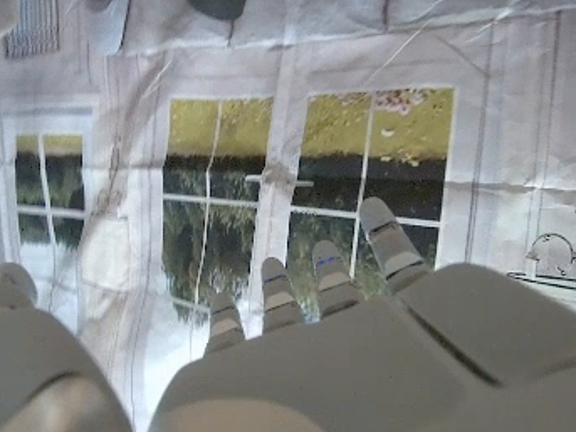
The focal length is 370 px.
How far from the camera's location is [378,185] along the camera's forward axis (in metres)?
0.40

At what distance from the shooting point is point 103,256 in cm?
55.1

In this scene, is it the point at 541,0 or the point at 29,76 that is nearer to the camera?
the point at 541,0

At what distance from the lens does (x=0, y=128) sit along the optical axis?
0.62 metres

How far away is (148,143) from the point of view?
512 millimetres

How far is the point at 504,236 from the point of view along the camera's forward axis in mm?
369

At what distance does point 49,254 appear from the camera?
627mm

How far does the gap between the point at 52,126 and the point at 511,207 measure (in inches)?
25.52

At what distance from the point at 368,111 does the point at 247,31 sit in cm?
18.4

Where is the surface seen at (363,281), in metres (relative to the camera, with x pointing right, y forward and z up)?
(0.074, 0.399, -0.063)

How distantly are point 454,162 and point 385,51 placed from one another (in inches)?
5.21

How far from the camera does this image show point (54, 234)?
618mm

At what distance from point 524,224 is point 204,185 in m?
0.34

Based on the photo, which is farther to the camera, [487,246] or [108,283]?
[108,283]

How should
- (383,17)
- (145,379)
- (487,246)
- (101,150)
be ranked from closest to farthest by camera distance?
(487,246) → (383,17) → (145,379) → (101,150)

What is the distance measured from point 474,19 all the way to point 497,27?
23 mm

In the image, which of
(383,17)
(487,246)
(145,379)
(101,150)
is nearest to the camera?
(487,246)

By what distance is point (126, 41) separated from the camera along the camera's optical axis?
533mm

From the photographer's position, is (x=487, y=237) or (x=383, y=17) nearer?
(x=487, y=237)

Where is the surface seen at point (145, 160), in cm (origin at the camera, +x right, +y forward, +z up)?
(-20.6, 51.2, 7.3)

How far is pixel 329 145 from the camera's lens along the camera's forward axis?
428 millimetres

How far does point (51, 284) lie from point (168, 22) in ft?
1.53

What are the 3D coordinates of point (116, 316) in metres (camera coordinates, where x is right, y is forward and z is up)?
(-0.265, 0.538, -0.143)
